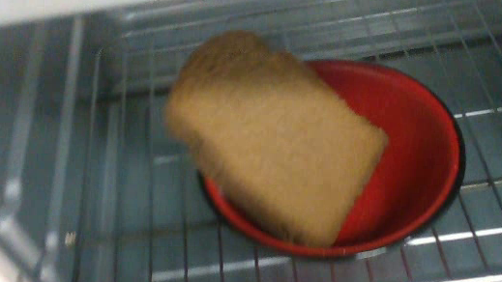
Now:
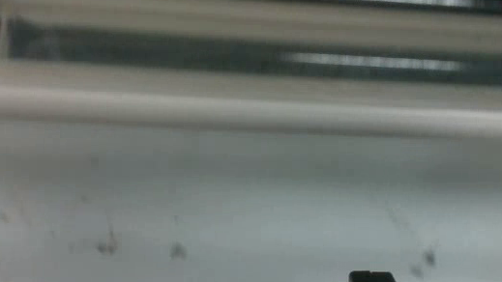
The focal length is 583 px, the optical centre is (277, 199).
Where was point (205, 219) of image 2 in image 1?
out of view
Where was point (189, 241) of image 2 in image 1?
out of view
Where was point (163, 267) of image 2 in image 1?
out of view
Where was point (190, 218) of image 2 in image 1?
out of view
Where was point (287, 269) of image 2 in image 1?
out of view
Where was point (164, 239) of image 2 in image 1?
out of view
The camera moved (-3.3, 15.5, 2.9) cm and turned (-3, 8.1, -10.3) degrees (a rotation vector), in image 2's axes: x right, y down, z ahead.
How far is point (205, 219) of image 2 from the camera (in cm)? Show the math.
Match in image 1: out of view, so can't triangulate
Depth ≈ 30.9 cm
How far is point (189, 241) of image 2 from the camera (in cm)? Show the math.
Match in image 1: out of view, so can't triangulate
Depth ≈ 30.2 cm
